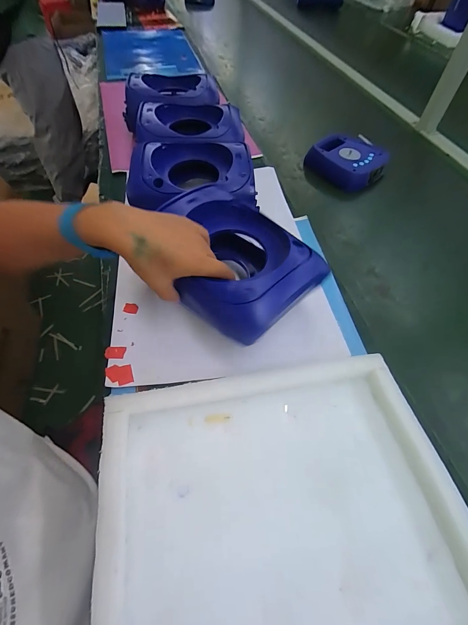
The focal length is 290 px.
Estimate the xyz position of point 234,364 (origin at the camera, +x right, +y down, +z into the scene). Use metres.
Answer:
(0.000, 0.072, 0.394)

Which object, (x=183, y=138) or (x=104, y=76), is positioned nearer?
(x=183, y=138)

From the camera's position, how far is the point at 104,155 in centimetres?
76.4

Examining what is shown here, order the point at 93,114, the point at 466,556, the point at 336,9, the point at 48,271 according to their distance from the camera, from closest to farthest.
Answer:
the point at 466,556 < the point at 48,271 < the point at 93,114 < the point at 336,9

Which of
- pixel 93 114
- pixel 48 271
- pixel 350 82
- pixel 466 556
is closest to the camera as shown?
pixel 466 556

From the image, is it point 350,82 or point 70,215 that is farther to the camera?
point 350,82

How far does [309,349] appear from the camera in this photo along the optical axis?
1.284 ft

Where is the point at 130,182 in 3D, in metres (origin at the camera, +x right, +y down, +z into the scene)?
(-0.176, -0.222, 0.491)

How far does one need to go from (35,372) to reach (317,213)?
1.176 metres

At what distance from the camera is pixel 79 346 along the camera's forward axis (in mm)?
1238

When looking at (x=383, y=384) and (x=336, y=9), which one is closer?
(x=383, y=384)

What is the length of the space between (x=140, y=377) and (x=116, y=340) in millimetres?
75

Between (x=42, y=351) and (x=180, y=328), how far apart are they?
101.6 cm

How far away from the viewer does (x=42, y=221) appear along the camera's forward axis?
0.327m

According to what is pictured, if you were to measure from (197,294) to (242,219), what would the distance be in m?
0.143

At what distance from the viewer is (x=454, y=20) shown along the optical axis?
151.9cm

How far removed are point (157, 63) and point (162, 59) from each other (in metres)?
0.034

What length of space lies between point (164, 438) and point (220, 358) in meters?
0.125

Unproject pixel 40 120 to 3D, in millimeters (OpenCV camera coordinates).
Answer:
(-821, -816, 1225)

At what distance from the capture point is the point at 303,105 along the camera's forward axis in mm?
1306

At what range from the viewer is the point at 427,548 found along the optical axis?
0.285 metres

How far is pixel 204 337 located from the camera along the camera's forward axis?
0.435m

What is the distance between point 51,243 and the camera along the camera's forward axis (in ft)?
1.087
